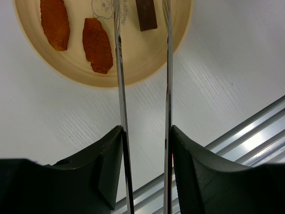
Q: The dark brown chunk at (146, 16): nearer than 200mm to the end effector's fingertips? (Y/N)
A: Y.
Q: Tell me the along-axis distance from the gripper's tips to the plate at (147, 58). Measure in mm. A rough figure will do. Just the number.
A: 111
